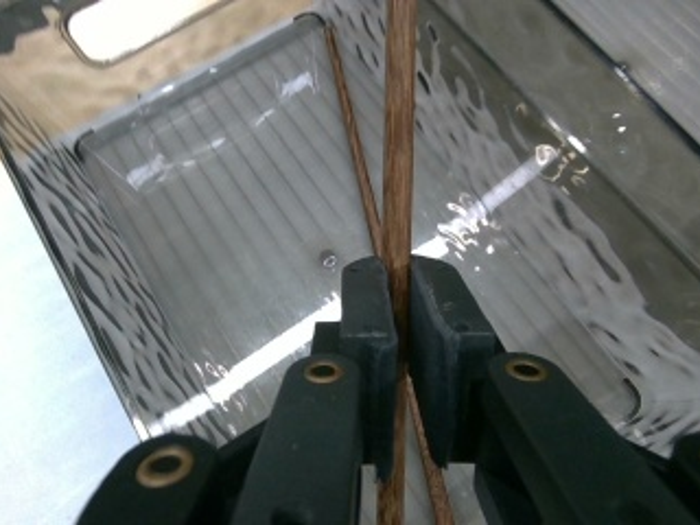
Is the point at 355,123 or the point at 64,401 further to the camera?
the point at 355,123

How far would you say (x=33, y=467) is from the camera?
192 mm

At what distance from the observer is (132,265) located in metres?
0.21

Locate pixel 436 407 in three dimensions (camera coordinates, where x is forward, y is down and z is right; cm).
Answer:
(7.9, 2.4, 1.5)

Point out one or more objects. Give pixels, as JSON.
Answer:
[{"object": "chopstick", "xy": [397, 154]}]

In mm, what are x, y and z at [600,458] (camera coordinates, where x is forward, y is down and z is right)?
(52, 22, 28)

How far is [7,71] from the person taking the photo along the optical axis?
0.646 feet

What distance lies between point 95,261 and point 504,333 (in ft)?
0.54

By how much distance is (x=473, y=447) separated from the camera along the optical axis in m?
0.08

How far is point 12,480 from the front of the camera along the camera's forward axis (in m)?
0.19

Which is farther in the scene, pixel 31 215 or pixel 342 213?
pixel 342 213

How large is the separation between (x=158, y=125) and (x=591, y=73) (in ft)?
0.65

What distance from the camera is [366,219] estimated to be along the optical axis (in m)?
0.22

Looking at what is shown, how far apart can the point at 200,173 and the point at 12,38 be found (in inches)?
3.48

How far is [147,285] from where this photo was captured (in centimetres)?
21.6

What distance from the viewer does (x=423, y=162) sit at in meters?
0.23

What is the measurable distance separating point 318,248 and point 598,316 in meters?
0.12

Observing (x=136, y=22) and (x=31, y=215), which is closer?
(x=31, y=215)
